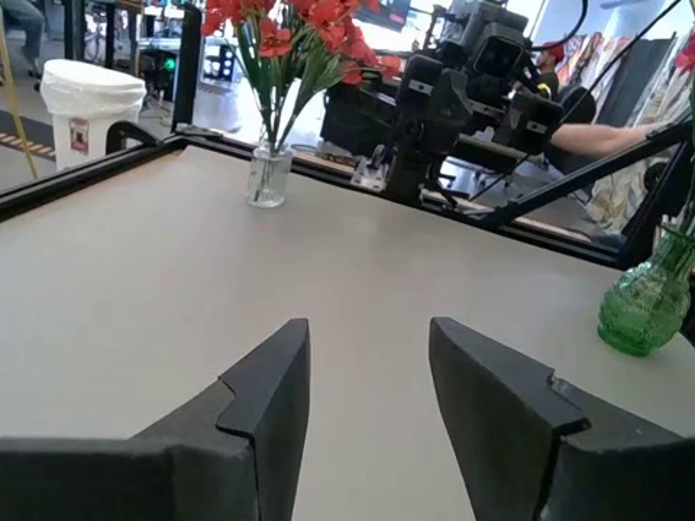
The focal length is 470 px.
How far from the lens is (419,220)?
70.6cm

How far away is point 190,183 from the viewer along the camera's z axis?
0.606m

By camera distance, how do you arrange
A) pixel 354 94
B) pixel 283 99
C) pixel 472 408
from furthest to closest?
pixel 354 94 > pixel 283 99 > pixel 472 408

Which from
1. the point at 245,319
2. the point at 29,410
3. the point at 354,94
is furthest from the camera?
the point at 354,94

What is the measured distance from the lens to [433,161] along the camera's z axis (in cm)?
73.9

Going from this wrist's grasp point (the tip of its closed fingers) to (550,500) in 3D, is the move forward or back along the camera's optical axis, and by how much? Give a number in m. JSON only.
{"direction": "back", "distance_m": 0.049}

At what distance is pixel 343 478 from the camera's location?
272mm

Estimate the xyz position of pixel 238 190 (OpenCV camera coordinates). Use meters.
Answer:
(-0.149, -0.095, 0.630)

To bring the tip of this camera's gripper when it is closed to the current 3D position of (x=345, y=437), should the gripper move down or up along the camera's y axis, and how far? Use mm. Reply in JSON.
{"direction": "down", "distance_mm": 93}

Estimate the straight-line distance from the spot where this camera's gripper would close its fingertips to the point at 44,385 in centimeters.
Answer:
25.0

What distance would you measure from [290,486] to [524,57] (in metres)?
0.590

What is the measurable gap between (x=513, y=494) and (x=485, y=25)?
2.062 ft

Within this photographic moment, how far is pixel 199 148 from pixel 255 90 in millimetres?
244

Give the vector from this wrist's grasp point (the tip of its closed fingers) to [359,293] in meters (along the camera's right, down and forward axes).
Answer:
(0.007, 0.012, 0.358)

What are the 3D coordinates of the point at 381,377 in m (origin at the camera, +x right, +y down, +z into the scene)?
(0.026, 0.090, 0.363)

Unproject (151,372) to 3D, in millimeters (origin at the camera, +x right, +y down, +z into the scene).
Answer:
(-130, 74, 302)

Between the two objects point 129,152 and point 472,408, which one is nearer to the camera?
point 472,408

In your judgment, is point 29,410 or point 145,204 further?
point 145,204

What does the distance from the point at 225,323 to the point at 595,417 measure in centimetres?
33.2

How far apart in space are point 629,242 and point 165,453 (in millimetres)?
822

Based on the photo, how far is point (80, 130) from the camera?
225.1 cm

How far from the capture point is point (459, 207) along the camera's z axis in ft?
2.538

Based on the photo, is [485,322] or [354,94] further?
[354,94]

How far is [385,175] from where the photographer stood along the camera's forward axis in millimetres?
794

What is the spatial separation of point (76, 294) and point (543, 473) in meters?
0.368

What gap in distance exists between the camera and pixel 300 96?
546 millimetres

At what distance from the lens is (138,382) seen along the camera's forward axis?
290 millimetres
